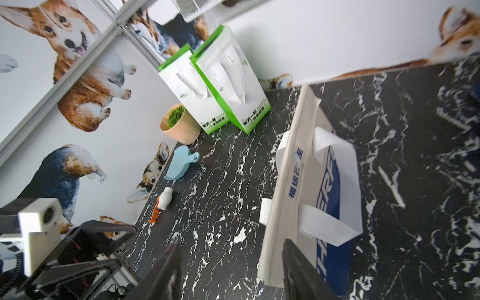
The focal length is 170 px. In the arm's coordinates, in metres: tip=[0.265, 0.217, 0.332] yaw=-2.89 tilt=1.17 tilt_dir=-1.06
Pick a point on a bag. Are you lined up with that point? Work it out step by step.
Bag: at (317, 197)
Where the gripper would land if lowered straight down: (268, 258)
Error right in the picture ≈ 0.043 m
Error up in the picture ≈ 0.063 m
Picture right, in the arm's axes = (cos(yaw), sin(yaw)) = (cos(-2.89), sin(-2.89)) = (-0.969, -0.249)
Picture up, in the arm's axes = (-sin(yaw), cos(yaw)) = (0.249, -0.969)
Move = error right × picture right + error up × picture up = 0.043 × (-0.969, -0.249) + 0.063 × (0.249, -0.969) = (-0.026, -0.072) m
New position = tip + move = (0.265, 0.217) + (-0.026, -0.072) = (0.239, 0.145) m
Length of the move = √((-0.026)² + (-0.072)²) = 0.077 m
Lined up (within 0.02 m)? 0.077 ≥ 0.02, so no
